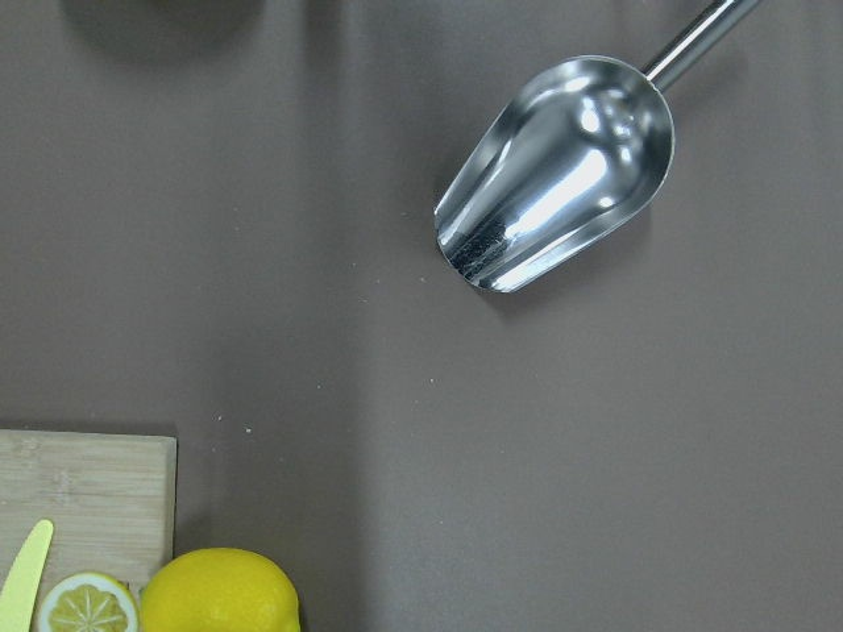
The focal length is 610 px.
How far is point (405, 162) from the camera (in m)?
0.386
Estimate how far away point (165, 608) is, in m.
0.325
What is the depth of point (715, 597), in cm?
37.0
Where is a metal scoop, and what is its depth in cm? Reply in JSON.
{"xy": [559, 170], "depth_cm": 35.8}
